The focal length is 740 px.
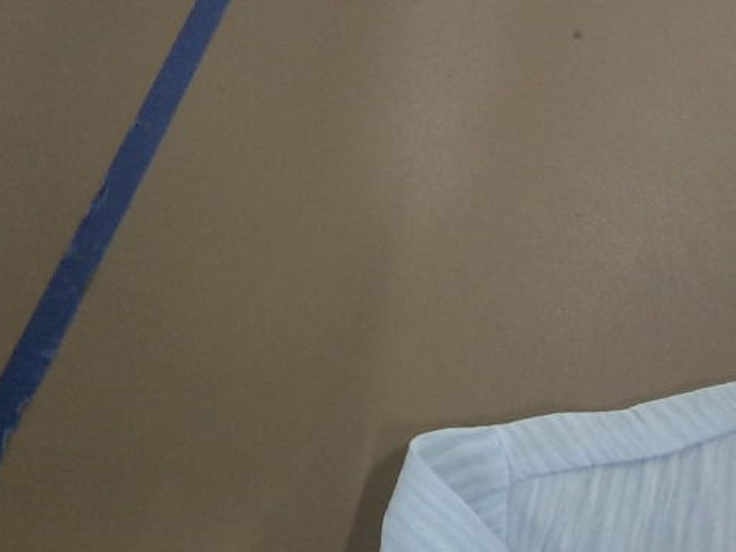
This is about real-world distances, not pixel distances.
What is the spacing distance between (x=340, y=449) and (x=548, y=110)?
0.135 m

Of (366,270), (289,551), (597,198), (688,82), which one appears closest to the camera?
(289,551)

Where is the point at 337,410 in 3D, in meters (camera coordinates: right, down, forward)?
(-0.008, 0.038, 0.206)

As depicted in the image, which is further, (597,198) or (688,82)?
(688,82)

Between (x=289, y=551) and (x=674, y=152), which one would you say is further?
(x=674, y=152)

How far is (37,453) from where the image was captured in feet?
0.612

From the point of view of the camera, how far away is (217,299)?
0.210 metres

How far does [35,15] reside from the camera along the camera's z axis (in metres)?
0.227

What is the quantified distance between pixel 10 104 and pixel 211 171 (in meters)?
0.062

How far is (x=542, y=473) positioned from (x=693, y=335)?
0.070 meters

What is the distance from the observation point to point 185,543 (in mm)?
187

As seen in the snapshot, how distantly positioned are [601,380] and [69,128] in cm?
17.6

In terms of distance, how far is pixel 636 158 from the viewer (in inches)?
10.12

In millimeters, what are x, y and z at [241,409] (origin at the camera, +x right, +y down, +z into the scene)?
(-34, 36, 201)

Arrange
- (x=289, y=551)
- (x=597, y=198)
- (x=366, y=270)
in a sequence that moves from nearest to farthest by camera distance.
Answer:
(x=289, y=551) → (x=366, y=270) → (x=597, y=198)

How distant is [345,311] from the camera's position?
0.216m

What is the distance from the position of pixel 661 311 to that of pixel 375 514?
11.2cm

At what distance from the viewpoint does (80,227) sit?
0.208 metres

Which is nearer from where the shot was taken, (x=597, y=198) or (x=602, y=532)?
(x=602, y=532)

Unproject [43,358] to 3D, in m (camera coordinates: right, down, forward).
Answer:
(-0.086, 0.022, 0.194)

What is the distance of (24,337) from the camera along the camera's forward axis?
0.195 metres

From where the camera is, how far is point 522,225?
0.784 feet

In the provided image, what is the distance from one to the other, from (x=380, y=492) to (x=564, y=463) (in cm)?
5.4
